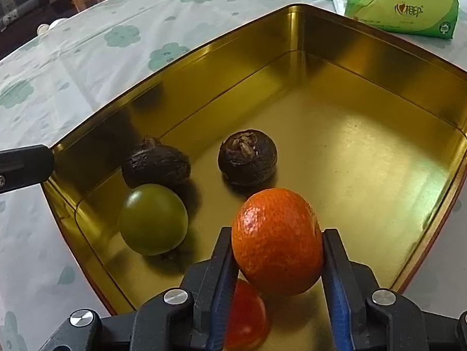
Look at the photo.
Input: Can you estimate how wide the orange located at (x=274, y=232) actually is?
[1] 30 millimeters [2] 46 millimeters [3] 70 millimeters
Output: [1] 30 millimeters
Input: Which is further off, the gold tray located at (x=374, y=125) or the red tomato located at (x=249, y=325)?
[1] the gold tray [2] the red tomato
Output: [1] the gold tray
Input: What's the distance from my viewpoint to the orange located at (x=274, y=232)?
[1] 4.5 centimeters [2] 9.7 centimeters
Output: [2] 9.7 centimeters
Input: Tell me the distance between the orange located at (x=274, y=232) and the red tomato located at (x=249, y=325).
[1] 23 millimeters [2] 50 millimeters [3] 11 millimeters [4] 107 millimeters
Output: [2] 50 millimeters
